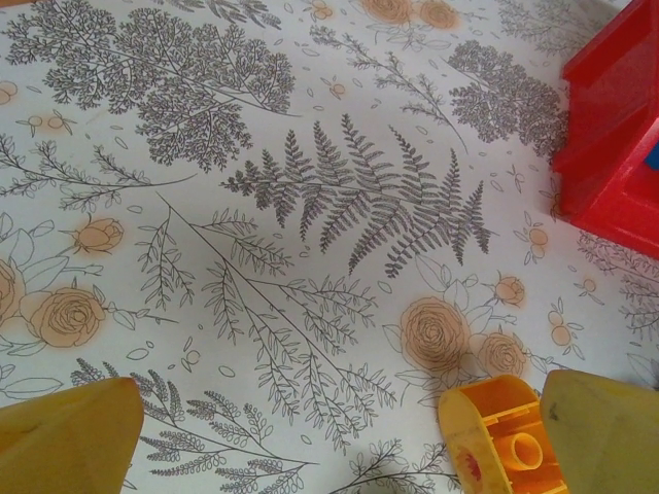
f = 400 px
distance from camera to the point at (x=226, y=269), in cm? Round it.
Around 20 cm.
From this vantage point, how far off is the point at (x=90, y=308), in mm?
The camera is 180 mm from the point at (x=90, y=308).
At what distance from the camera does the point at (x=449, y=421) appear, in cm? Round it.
Roughly 18 cm.
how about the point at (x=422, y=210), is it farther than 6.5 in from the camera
yes
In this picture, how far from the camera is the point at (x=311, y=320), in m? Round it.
0.20 m, roughly.
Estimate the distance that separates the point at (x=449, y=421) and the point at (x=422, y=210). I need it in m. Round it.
~0.12 m
